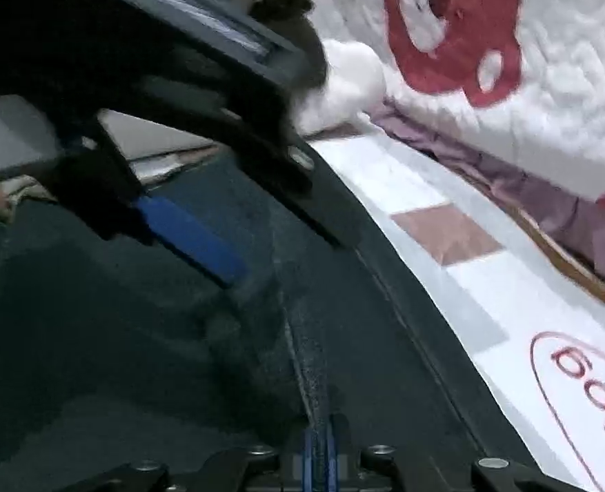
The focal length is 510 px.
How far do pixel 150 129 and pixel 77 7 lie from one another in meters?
0.31

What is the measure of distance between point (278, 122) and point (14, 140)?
3.50 inches

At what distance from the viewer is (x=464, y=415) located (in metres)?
0.23

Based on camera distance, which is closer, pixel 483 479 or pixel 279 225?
pixel 483 479

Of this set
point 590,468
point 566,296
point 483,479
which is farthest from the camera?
point 566,296

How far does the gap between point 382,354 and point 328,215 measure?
11.5 cm

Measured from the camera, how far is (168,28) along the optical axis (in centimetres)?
12.6

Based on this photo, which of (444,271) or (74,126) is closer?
(74,126)

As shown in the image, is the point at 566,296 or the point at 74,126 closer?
the point at 74,126

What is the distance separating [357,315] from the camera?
0.924ft

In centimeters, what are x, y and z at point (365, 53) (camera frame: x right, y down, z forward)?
(6.1, -19.2, 47.9)

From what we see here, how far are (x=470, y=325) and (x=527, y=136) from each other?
0.19 meters

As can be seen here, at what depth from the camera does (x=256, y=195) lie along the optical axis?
14.70 inches

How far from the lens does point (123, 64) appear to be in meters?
0.14

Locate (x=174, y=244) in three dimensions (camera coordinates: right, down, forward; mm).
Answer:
(-56, -1, 222)

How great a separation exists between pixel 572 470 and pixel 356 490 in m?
0.20

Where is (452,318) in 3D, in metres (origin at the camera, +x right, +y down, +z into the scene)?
(0.093, 0.044, 0.306)

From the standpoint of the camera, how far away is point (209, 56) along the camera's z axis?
0.13 meters

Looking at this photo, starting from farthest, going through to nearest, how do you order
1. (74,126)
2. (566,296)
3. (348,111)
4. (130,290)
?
1. (348,111)
2. (566,296)
3. (130,290)
4. (74,126)

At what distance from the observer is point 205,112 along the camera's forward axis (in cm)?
15.6

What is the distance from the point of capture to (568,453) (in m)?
0.23

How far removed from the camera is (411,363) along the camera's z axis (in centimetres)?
25.7
